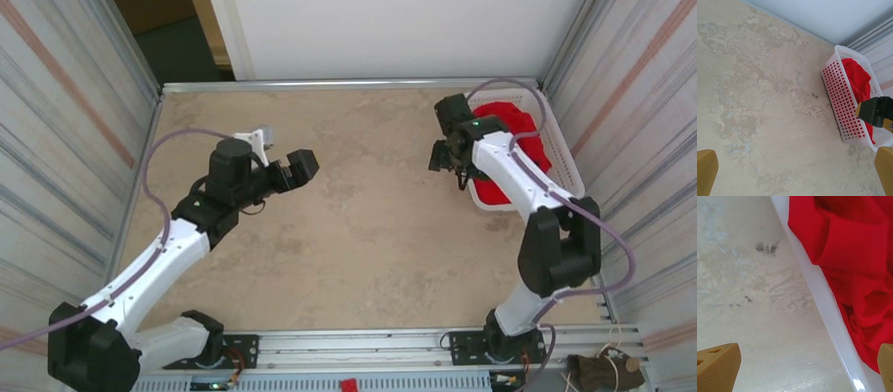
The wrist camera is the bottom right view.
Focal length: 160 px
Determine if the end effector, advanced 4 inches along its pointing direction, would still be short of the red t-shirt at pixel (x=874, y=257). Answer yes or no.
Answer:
No
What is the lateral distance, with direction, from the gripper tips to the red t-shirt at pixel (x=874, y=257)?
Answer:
Right by 4.8 centimetres
